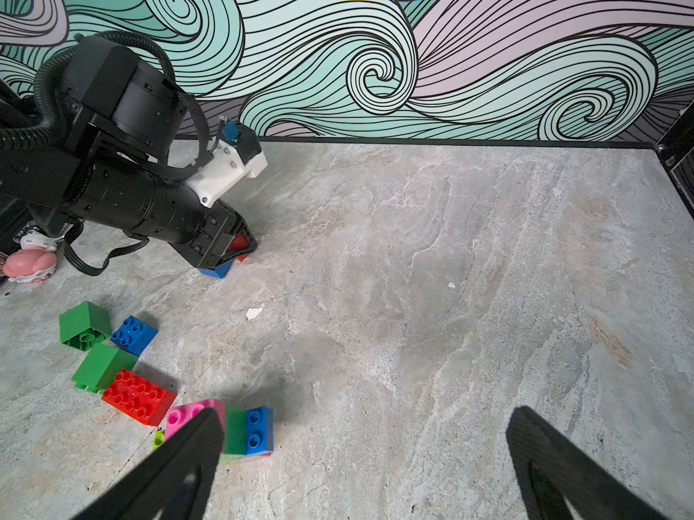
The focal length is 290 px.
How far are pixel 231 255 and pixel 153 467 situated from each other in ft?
1.064

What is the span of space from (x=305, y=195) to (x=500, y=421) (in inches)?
14.82

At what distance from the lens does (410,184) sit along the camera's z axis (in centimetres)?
46.3

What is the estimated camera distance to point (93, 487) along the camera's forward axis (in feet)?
0.951

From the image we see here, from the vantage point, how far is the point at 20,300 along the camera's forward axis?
0.404 metres

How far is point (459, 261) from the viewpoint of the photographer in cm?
38.3

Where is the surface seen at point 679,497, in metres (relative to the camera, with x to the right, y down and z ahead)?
(0.288, 0.192, 0.242)

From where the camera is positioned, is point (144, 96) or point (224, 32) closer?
point (144, 96)

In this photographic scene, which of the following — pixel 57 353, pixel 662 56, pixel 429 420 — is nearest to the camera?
pixel 429 420

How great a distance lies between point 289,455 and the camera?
28.7 centimetres

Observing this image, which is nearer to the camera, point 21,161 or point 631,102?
point 21,161

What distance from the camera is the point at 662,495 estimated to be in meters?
0.244

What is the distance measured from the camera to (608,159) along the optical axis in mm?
449

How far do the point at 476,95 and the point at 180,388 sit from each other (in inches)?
22.50

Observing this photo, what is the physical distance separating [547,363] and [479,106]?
390mm

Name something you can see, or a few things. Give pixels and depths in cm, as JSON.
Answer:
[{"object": "loose blue brick", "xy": [133, 334], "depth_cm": 35.0}, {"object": "loose red brick", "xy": [139, 396], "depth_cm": 31.4}]

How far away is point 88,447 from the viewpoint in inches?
12.08

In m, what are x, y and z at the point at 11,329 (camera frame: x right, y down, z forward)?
(-0.417, 0.081, 0.383)
